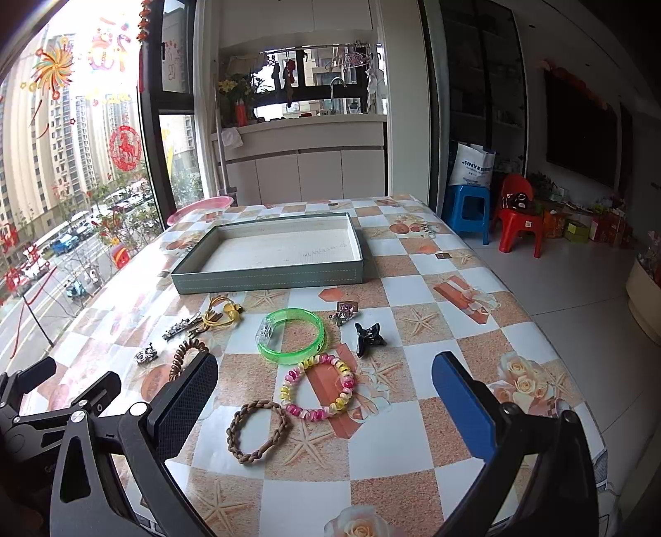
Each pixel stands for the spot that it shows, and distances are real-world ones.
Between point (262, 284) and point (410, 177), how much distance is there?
4.741 ft

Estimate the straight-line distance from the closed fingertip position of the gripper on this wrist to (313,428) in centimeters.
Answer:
9.9

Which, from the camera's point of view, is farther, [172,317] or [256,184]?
[256,184]

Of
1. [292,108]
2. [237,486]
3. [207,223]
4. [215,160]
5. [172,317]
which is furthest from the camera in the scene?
[292,108]

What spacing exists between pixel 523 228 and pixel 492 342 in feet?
5.773

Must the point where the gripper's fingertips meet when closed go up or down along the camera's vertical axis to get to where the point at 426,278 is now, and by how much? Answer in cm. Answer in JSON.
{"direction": "up", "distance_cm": 4.2}

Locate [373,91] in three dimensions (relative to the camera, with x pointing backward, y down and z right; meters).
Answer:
(-1.502, -1.444, 0.375)

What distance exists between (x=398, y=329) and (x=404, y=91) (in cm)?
152.3

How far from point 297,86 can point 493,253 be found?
2.026 meters

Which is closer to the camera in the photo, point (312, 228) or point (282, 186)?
point (312, 228)

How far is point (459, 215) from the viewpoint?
1580 millimetres

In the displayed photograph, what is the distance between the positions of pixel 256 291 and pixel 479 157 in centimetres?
168.1

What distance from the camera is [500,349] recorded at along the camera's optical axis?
222 millimetres

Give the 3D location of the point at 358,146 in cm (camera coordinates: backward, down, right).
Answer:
(-147.5, -88.2, 22.7)

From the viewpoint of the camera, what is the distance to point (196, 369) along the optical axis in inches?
3.43

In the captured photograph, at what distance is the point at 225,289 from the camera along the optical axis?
1.170ft

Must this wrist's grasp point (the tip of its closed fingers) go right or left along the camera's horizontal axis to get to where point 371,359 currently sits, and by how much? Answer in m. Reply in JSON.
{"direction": "right", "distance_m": 0.046}

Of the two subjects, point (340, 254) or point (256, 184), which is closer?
point (340, 254)

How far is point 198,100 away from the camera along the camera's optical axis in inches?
48.94

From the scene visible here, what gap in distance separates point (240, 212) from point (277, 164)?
3.413 ft

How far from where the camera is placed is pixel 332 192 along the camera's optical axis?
5.475 feet

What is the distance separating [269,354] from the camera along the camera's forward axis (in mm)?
239

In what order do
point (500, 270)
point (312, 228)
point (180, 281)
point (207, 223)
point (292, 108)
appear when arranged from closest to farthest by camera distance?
point (180, 281)
point (312, 228)
point (207, 223)
point (500, 270)
point (292, 108)

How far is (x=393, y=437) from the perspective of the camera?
0.169 metres

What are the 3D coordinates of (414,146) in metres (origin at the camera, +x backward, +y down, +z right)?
(-1.343, -0.841, 0.560)

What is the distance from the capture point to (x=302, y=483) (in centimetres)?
14.2

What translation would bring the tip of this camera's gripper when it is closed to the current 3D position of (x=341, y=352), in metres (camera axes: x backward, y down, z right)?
(-0.124, 0.035, 0.017)
